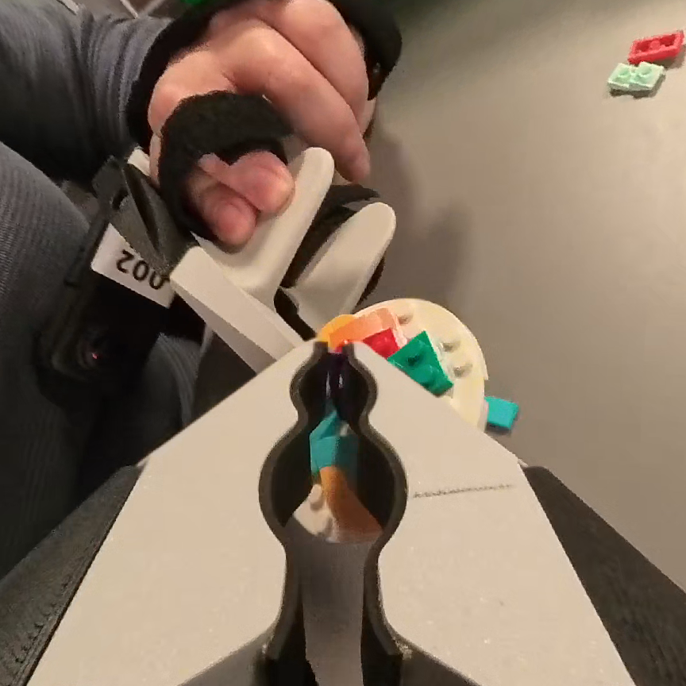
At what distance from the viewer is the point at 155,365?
0.358 metres

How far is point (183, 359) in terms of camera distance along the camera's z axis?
0.384m

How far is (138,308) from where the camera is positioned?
28.9cm

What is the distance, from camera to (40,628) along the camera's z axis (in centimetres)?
6.9

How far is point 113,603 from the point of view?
0.236 ft

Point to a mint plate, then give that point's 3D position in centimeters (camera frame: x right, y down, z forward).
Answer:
(637, 79), at (10.1, -8.8, 23.2)

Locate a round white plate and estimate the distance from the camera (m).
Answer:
(464, 351), 0.146 m

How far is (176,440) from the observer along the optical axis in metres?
0.102

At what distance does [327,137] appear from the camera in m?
0.225
